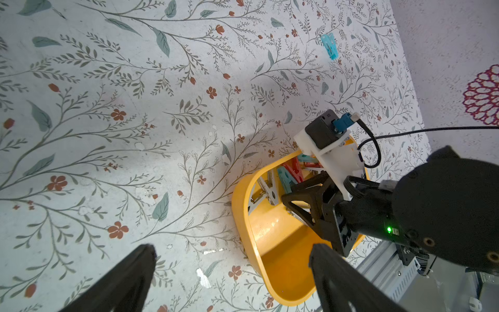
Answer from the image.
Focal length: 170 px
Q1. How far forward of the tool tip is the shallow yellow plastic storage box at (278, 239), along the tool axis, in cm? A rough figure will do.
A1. approx. 13 cm

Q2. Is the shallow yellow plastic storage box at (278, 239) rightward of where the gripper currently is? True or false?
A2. true

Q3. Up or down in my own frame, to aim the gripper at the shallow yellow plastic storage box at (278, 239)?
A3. down

